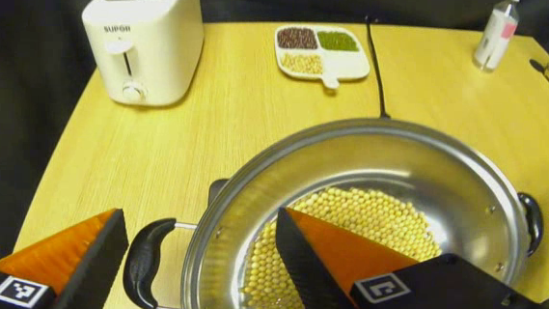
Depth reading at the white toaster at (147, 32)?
300 millimeters
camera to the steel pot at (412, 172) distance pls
275 millimeters
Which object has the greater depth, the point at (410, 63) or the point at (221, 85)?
the point at (410, 63)
